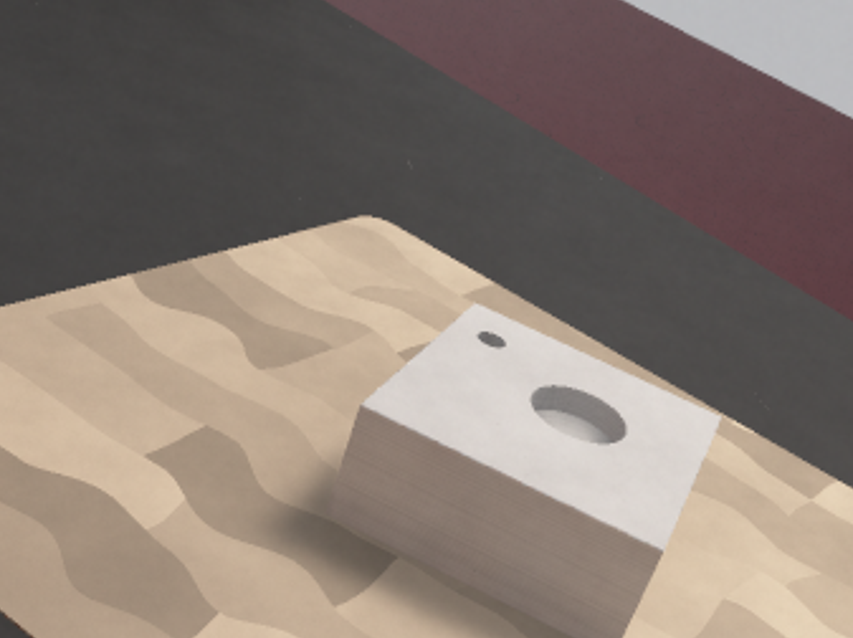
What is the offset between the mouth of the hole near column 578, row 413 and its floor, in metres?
0.014
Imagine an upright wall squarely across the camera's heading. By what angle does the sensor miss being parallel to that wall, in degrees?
26
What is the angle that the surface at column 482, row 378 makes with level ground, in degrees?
0
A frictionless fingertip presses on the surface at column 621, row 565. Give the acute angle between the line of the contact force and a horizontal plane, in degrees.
0
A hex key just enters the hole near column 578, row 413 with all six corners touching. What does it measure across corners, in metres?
0.048
